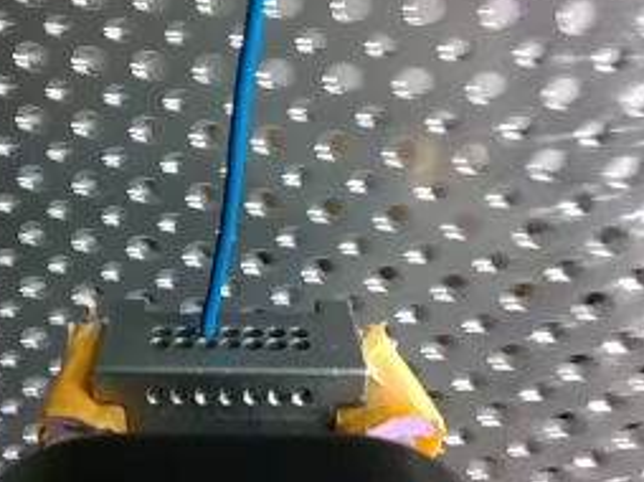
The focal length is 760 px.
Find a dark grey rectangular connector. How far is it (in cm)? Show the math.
Position in the image: (264, 379)
Edges: (97, 366), (363, 366)
Span in the image = 363 - 97 = 266 px
Physical span: about 4.1 cm
Distance = focal length * physical span / span in the image = 760 * 4.1 / 266 = 11.7 cm
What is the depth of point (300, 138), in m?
0.232
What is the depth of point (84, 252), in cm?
26.3
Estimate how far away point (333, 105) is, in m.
0.227
